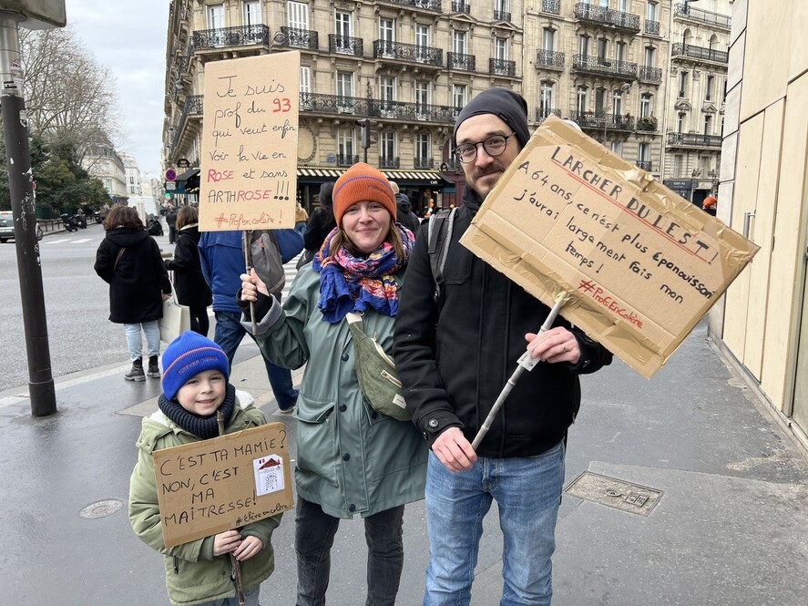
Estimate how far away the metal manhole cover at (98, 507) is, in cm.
341.4
